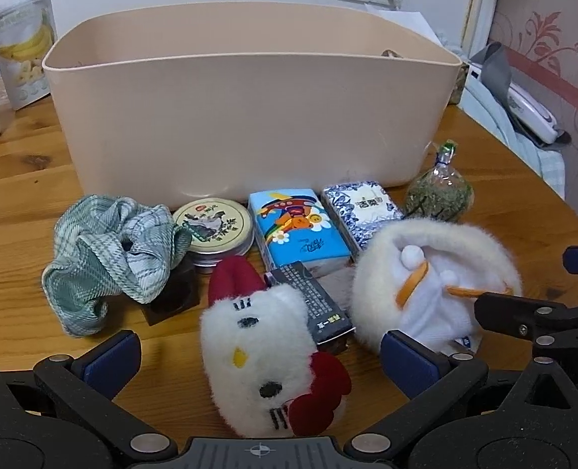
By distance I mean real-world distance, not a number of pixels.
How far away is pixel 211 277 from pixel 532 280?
240 mm

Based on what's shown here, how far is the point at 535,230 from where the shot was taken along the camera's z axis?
29.8cm

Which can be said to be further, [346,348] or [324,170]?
[324,170]

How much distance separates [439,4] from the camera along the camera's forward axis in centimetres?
73.5

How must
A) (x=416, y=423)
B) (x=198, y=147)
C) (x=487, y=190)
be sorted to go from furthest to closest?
(x=487, y=190), (x=198, y=147), (x=416, y=423)

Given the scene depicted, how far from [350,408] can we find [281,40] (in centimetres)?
35.6

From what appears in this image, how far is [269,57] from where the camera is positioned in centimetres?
18.5

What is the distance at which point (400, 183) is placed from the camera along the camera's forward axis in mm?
301

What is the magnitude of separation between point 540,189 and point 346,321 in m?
0.328

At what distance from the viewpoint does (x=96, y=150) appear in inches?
8.07

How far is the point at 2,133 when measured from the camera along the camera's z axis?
1.108 ft

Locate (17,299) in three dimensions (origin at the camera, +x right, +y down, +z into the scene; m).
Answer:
(-0.171, 0.040, 0.189)

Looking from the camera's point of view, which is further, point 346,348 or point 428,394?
point 346,348

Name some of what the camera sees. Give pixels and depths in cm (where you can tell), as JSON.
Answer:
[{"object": "big beige tub", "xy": [252, 117], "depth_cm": 21.2}, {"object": "cartoon tissue pack", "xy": [295, 227], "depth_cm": 23.0}, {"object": "banana snack pouch", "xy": [23, 46], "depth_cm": 35.2}, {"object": "dark printed box", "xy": [312, 303]}, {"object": "blue-and-white tissue pack", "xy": [363, 212], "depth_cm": 24.8}, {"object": "crumpled green checked cloth", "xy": [106, 252], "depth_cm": 15.3}]

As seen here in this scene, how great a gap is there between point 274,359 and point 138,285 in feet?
0.229

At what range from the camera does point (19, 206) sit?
0.251m

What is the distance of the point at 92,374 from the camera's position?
96 mm

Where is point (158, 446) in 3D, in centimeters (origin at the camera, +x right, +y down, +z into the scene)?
(-2.3, 3.9, 5.8)
